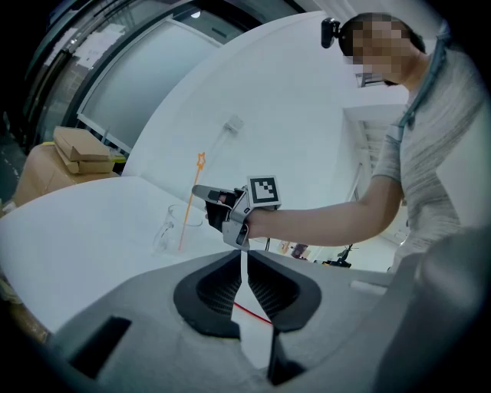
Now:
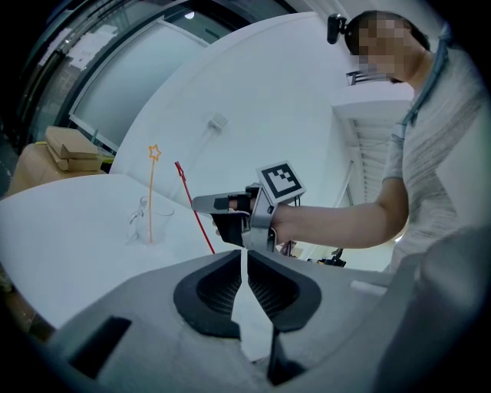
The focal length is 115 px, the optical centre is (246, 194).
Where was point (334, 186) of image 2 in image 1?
[342, 188]
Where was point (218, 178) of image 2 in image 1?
[233, 181]
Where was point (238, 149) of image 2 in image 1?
[253, 152]
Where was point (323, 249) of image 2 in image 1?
[329, 251]
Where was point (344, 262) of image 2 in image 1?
[349, 264]
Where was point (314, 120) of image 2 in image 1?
[326, 122]
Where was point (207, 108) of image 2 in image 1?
[223, 110]
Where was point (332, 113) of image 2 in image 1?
[343, 116]
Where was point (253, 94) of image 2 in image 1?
[268, 96]
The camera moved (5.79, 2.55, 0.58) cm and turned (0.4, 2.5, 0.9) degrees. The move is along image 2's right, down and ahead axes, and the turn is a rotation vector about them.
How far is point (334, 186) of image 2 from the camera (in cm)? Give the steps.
In image 1: (342, 188)
Lens distortion: too large to triangulate
Depth: about 141.1 cm
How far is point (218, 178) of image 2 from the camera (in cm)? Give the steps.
In image 1: (233, 181)
Lens distortion: small
With the camera's turn undone = (233, 181) rotated by (-0.4, -2.5, -0.9) degrees = (228, 182)
Parallax in x = 228 - 218 = 10 px
Pixels from centre = 228 - 246 = -18 px
Depth = (focal length * move right - pixels from centre * move ahead) / parallax = (115 * 5.79 - (-18) * 0.58) / 10 = (665.85 - (-10.44)) / 10 = 676.29 / 10 = 67.6 cm
